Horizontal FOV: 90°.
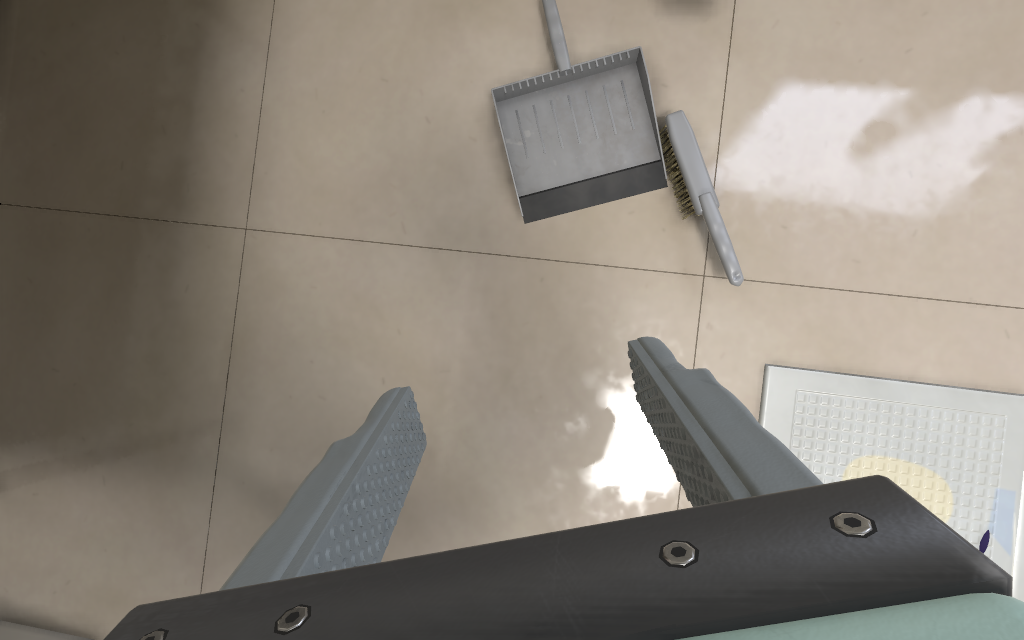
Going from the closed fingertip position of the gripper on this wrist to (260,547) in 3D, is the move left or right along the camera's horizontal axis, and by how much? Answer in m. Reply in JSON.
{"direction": "left", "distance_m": 0.056}

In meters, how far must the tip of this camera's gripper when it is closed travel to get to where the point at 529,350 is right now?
0.67

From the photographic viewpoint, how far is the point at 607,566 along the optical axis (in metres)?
0.06

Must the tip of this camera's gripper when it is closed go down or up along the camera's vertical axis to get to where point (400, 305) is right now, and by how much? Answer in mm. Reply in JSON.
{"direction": "up", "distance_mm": 52}

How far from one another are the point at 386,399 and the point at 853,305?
2.797ft

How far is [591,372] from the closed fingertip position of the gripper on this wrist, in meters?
0.67

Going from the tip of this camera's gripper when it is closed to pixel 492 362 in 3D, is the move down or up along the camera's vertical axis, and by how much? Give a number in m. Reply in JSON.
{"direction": "down", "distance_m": 0.045}

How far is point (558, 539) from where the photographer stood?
7.0 centimetres

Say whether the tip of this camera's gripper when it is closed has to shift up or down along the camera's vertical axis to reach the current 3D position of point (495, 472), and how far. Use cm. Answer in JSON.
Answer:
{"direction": "down", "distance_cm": 22.9}

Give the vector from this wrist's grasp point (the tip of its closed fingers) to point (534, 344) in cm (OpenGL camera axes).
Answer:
(3.3, -1.4, -66.7)

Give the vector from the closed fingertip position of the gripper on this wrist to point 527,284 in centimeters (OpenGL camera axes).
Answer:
(2.2, 8.6, -67.0)

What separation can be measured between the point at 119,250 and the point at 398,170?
0.55 meters

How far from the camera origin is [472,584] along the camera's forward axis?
6.5 centimetres

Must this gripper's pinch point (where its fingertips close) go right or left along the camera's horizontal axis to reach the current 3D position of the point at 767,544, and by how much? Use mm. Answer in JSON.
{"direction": "right", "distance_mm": 26}

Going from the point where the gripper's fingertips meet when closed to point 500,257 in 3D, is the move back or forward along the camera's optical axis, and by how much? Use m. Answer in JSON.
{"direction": "forward", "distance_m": 0.677}

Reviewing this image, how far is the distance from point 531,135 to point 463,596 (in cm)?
86.5

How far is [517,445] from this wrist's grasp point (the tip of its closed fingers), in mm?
690

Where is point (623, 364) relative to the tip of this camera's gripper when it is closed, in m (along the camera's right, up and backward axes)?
(0.178, -0.046, -0.650)

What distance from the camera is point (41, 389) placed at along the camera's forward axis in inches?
37.35

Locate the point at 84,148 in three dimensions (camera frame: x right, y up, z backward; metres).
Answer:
(-0.800, 0.321, -0.951)
